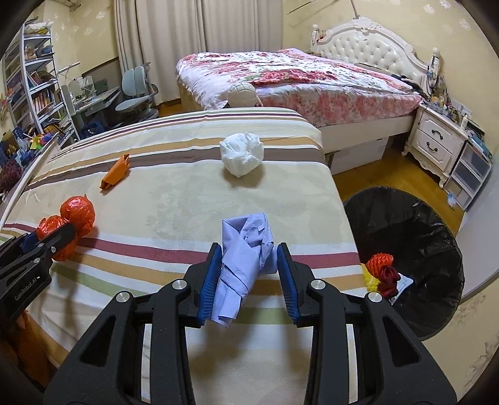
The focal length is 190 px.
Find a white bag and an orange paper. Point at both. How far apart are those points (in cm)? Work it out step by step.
White bag: at (241, 154), depth: about 19.1 cm
Orange paper: at (115, 173), depth: about 20.9 cm
Offset across the image: about 17.1 cm
Depth offset = 20.9 - 19.1 = 1.8 cm
Straight-line distance = sqrt(offset across the image^2 + depth offset^2) = sqrt(17.1^2 + 1.8^2) = 17.2 cm
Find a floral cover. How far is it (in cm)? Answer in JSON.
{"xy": [296, 78], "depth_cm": 62.6}
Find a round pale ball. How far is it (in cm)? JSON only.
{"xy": [241, 93], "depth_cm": 50.8}
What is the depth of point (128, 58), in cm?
164.2
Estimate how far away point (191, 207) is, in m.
0.181
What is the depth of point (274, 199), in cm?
18.5
